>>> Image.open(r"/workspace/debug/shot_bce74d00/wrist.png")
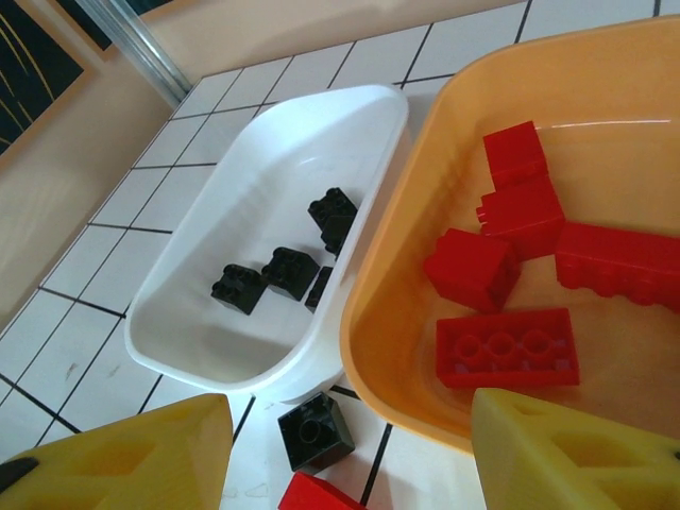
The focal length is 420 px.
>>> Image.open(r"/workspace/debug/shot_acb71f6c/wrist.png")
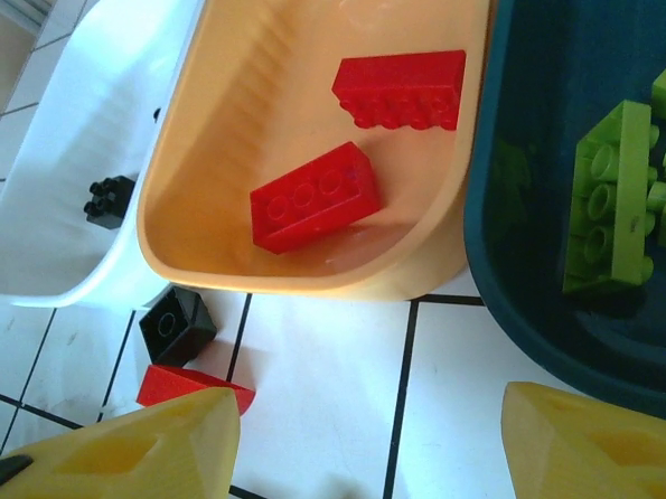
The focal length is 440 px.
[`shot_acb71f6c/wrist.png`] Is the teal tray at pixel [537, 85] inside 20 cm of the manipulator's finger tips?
yes
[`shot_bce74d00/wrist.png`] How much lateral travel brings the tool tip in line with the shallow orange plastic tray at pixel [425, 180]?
right 5.0 cm
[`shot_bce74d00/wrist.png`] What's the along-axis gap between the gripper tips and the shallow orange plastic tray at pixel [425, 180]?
18.3 cm
